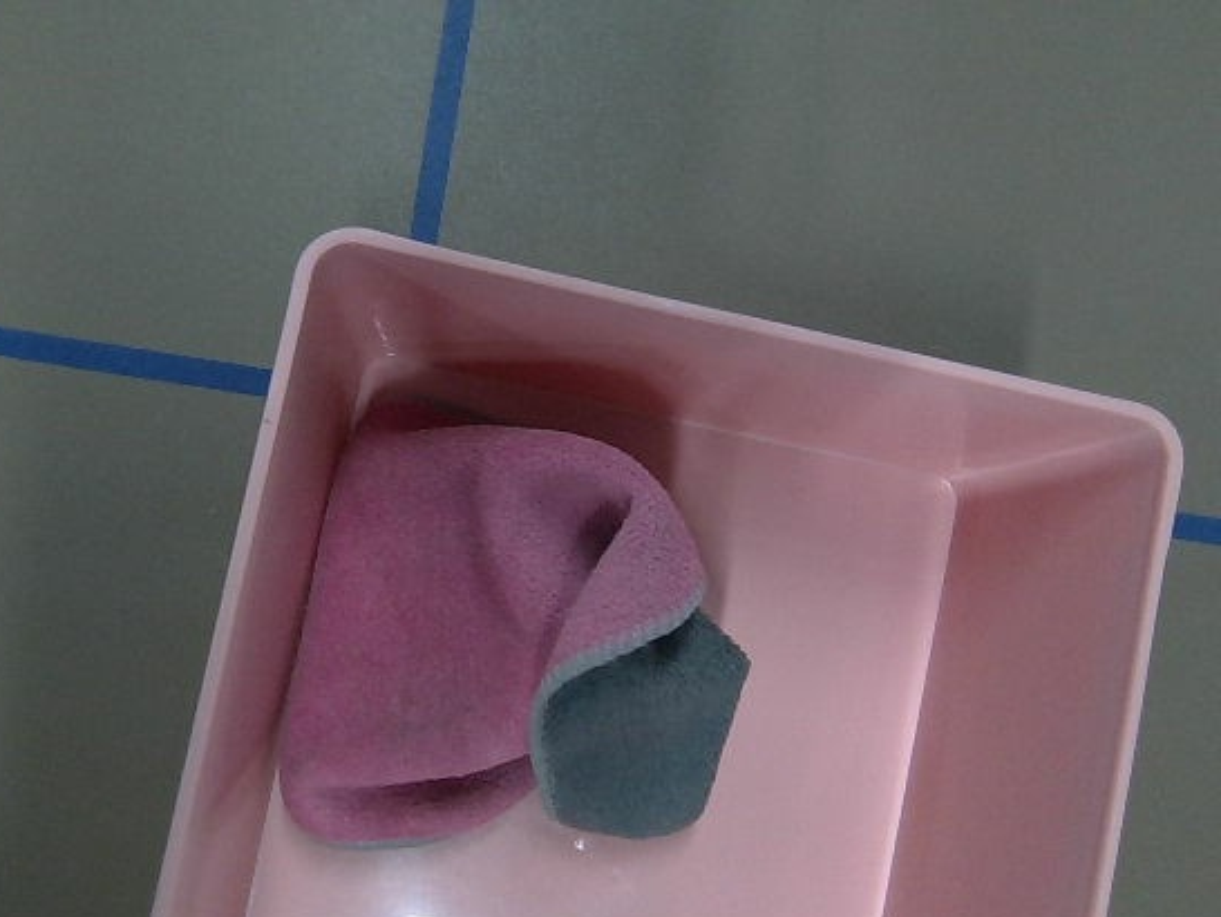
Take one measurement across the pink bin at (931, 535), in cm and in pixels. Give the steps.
Physical size: about 24.9 cm
Edge pixels: (213, 644), (1116, 840)
Size in pixels = sqrt((1116 - 213)^2 + (840 - 644)^2) = 924 px
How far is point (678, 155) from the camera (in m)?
0.380
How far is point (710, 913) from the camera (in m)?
0.367
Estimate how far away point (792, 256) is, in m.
0.381
